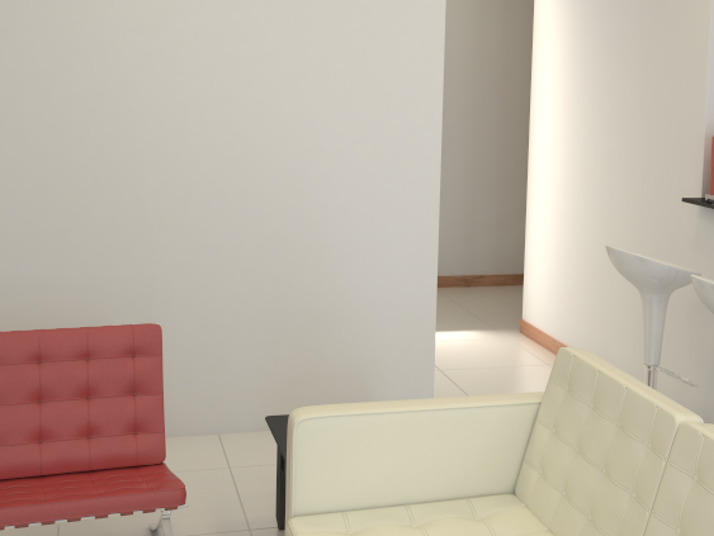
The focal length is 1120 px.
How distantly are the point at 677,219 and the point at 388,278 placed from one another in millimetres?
1495

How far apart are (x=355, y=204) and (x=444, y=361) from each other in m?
1.78

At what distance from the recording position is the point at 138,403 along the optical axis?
4.23 m

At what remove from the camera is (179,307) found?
17.9ft

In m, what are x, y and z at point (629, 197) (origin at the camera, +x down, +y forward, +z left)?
(-0.39, 6.10, -1.51)

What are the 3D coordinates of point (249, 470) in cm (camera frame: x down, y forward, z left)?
(89, 511, 47)

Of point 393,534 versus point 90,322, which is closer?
point 393,534

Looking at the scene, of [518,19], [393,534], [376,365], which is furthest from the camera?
[518,19]

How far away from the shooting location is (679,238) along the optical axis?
5.58 metres

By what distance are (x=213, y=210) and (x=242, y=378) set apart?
0.83m

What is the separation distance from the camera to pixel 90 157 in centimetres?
524

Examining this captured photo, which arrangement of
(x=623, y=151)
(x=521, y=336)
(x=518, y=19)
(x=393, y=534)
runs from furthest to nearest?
(x=518, y=19), (x=521, y=336), (x=623, y=151), (x=393, y=534)

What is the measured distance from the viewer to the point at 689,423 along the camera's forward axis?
278 cm

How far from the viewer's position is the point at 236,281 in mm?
5490

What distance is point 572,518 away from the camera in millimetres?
3214

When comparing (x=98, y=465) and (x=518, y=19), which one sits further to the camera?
(x=518, y=19)

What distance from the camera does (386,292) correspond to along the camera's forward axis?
5.66 m

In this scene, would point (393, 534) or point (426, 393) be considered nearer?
point (393, 534)

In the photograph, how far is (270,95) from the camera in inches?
211

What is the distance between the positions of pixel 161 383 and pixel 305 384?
147cm

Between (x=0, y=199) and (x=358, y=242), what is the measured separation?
1657 millimetres

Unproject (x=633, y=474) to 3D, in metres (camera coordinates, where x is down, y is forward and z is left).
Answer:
(0.54, 2.96, -0.73)

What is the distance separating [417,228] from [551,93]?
2.02 m
